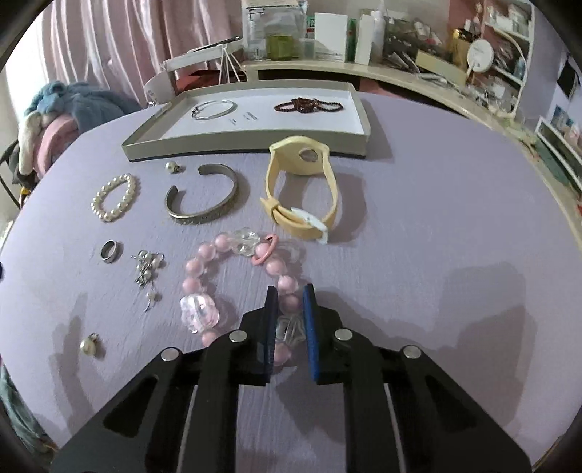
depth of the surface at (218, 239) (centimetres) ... 15
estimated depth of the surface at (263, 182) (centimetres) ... 19
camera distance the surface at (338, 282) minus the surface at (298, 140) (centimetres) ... -2
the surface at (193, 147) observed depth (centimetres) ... 21
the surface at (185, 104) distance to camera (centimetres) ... 32
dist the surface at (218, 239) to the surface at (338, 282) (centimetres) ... 8
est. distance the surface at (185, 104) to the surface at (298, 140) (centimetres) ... 30
